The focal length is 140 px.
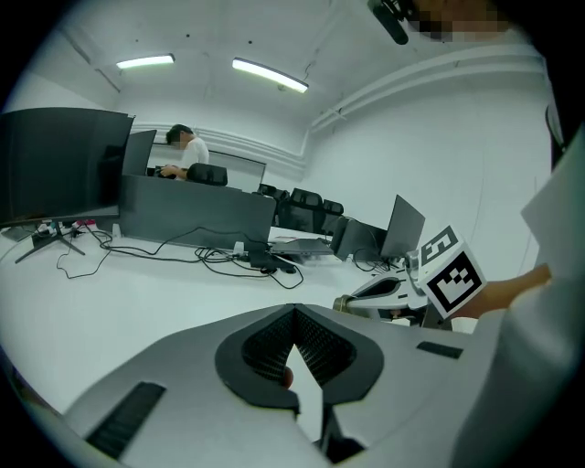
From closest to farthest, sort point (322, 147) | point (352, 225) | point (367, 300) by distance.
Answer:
point (367, 300) < point (352, 225) < point (322, 147)

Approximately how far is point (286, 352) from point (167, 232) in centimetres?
59.2

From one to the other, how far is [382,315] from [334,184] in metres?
2.617

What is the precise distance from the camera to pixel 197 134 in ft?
7.431

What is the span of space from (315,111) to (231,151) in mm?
2224

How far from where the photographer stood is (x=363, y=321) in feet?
0.244

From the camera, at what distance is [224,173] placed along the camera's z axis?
1049 millimetres

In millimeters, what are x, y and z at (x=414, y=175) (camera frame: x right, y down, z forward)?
(1385, -681, 1179)

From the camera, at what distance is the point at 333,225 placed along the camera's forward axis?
6.415ft

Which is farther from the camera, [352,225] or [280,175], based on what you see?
[280,175]

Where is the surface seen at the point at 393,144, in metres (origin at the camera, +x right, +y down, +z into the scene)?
(1.345, -1.198, 1.386)

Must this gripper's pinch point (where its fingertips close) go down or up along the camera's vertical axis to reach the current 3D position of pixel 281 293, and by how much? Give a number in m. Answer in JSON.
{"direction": "down", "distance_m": 0.122}

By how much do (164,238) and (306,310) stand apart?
2.009 ft

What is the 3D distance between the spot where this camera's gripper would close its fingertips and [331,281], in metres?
0.465

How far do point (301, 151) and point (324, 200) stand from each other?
1.807m

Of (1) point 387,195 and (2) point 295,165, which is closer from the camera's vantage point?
(1) point 387,195

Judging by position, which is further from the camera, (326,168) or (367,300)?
(326,168)

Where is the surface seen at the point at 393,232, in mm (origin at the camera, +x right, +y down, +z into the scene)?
(601, -15, 708)

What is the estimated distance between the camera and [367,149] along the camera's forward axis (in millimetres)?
1776

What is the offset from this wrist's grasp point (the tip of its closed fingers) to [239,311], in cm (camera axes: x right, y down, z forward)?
(-12.9, 12.5, 17.8)

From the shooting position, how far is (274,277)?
1.530 feet

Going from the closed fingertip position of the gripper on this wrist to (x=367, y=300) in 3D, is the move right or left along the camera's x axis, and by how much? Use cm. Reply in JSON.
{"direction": "right", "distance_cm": 10.5}

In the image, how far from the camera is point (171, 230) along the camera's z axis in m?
0.431

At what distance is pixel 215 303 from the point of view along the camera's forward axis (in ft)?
0.931

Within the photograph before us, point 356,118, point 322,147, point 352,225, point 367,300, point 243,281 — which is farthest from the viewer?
point 322,147

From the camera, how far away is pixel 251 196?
501 mm

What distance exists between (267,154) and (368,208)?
8.803ft
